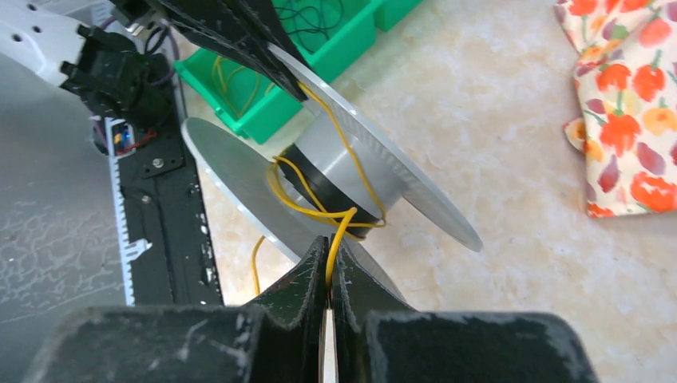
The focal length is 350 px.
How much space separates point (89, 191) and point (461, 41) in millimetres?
577

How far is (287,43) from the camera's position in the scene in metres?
0.17

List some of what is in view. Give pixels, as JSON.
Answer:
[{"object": "yellow cable", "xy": [338, 240]}]

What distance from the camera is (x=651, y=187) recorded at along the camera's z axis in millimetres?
349

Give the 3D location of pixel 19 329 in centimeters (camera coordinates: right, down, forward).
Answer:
(-43.9, 18.6, 47.0)

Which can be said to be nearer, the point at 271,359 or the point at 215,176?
the point at 271,359

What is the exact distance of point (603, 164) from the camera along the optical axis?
14.33 inches

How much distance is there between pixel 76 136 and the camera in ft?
1.75

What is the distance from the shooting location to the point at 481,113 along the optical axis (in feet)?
1.47

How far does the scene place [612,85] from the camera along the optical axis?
0.37m

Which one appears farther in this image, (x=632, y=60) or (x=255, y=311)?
(x=632, y=60)

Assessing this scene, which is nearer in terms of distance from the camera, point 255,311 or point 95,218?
point 255,311

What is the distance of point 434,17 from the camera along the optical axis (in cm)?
49.0

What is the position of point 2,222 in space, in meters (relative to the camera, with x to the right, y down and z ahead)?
(-0.507, 0.043, 0.515)

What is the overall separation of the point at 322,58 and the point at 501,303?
14.09 inches

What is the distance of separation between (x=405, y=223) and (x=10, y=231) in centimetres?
57.7

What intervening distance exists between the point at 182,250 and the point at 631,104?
55.4cm

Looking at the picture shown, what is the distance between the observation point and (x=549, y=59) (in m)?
0.45
